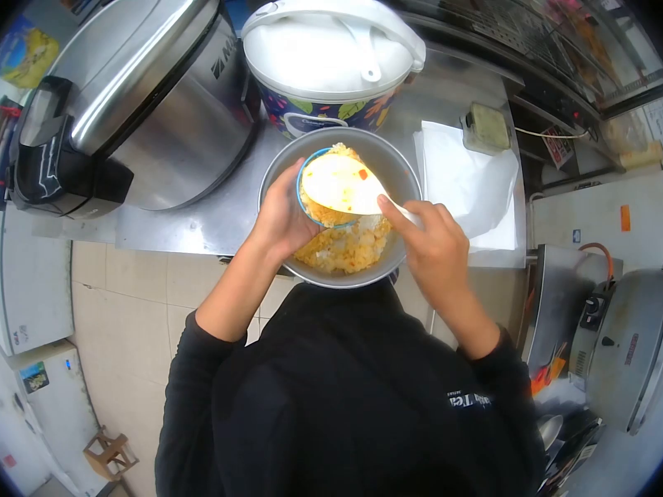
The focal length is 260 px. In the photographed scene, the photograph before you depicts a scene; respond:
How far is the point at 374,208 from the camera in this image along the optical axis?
259mm

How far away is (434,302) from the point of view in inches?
10.21

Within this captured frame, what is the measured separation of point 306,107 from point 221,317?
0.29 metres

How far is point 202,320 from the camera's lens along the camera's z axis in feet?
0.92

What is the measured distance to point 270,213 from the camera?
26.4 cm

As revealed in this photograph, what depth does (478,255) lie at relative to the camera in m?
0.51

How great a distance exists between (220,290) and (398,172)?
0.983ft

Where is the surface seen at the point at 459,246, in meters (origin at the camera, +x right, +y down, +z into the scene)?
(0.131, -0.002, 0.240)

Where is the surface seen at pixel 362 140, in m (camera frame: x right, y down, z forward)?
(0.048, -0.166, 0.365)

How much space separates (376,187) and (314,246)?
21.2 centimetres

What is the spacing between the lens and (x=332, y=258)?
18.31 inches

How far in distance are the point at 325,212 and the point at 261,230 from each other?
7.2 cm

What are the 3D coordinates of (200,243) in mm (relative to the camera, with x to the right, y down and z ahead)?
(-259, -10, 459)

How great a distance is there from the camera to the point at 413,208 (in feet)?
0.86

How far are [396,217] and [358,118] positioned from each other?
0.20 metres

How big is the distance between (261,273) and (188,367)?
150 millimetres

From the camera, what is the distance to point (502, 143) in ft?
1.43

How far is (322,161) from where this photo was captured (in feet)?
0.85
